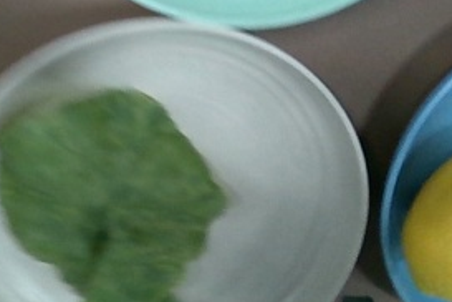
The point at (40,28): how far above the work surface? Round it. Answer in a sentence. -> Its height is 0 centimetres.
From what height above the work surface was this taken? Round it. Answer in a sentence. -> The camera is at 28 centimetres.
